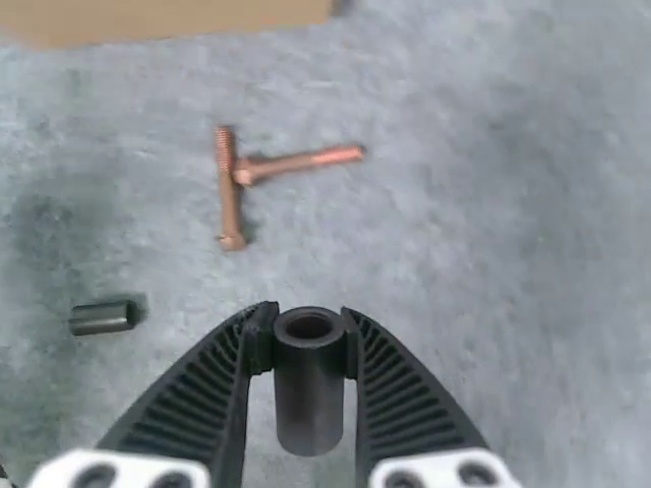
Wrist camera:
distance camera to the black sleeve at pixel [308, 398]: 0.123 meters.
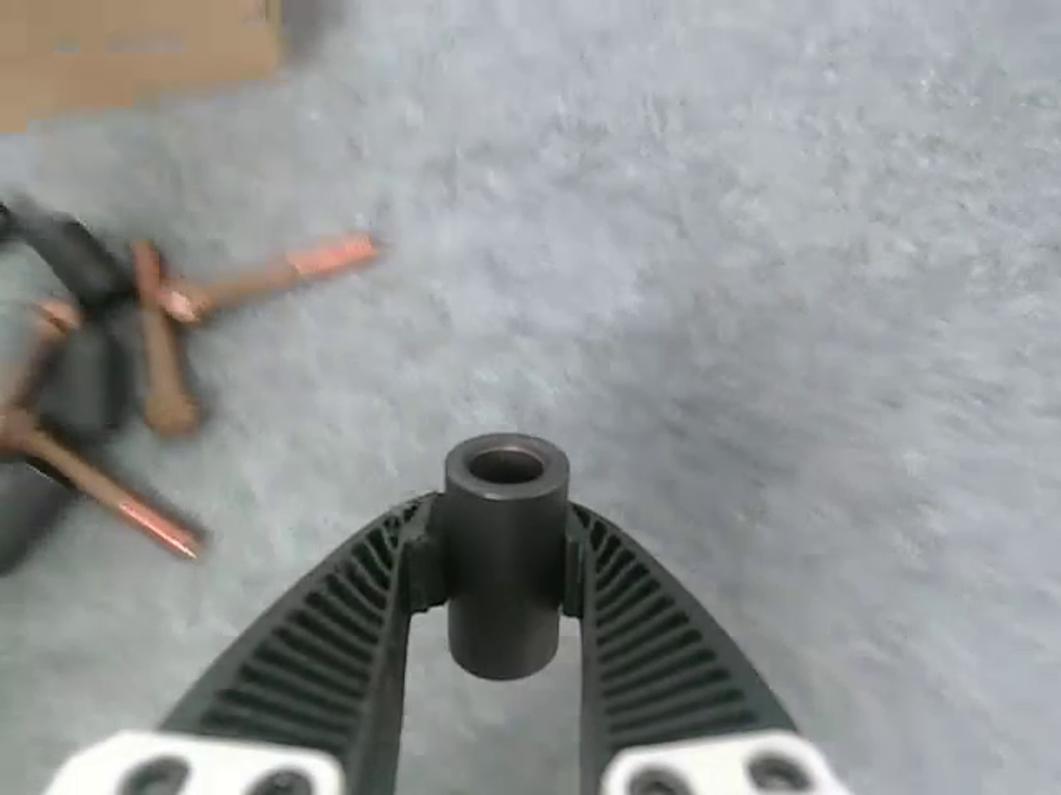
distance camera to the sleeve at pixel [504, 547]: 0.119 meters.
